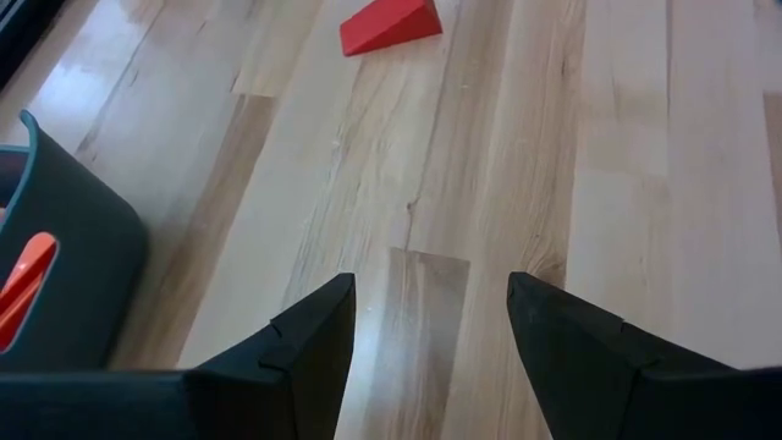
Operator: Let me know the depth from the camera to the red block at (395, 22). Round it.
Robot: 24 centimeters
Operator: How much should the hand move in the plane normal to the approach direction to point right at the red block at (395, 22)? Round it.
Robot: Left 1 centimeter / up 9 centimeters
